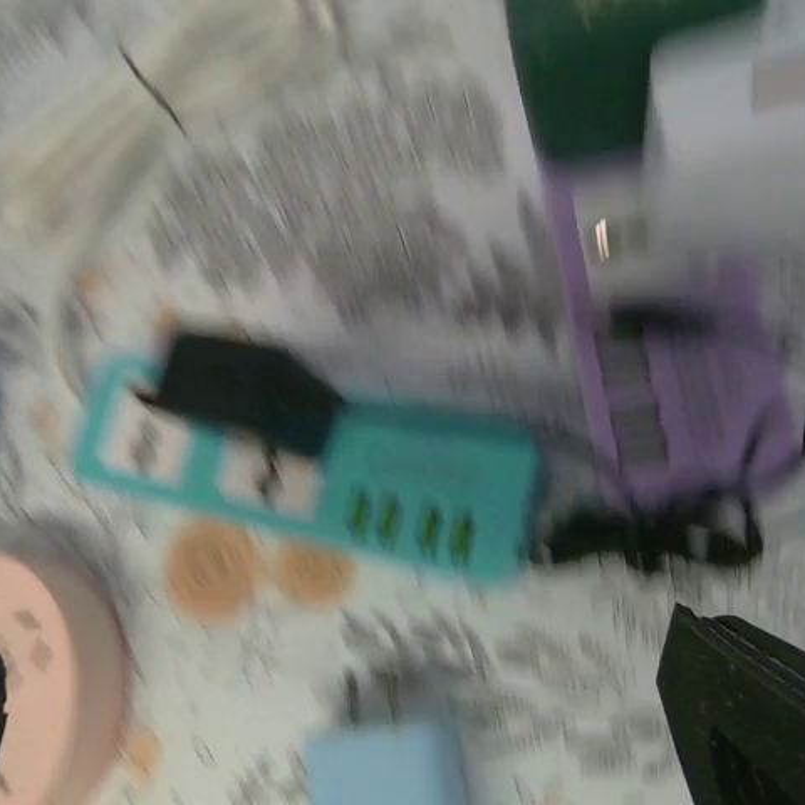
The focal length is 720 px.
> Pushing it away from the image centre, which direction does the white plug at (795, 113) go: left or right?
right
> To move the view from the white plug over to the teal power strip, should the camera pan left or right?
left
